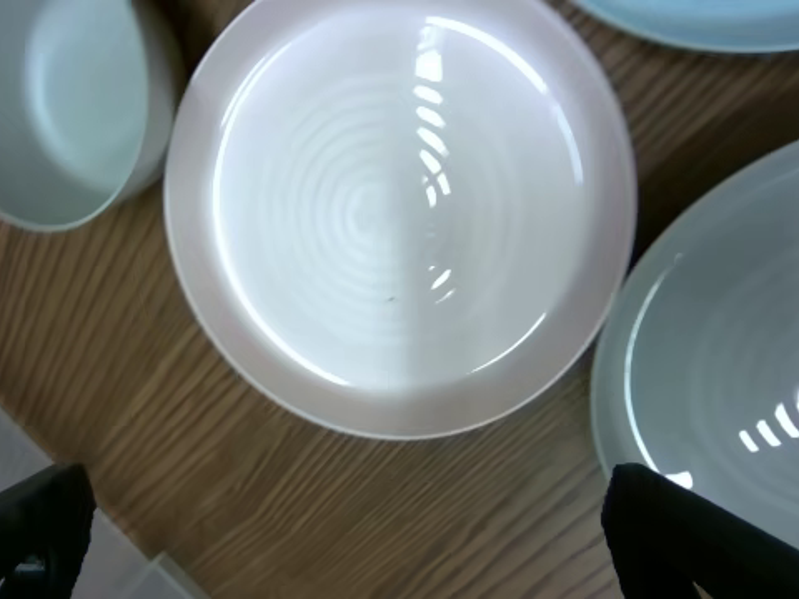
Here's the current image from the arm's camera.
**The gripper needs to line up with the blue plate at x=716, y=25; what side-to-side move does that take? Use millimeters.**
right 121mm

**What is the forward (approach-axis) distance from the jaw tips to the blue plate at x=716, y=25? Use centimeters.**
12.2cm

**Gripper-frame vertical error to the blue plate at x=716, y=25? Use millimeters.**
up 79mm

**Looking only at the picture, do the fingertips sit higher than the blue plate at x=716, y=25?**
no

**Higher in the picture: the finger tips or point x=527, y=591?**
the finger tips

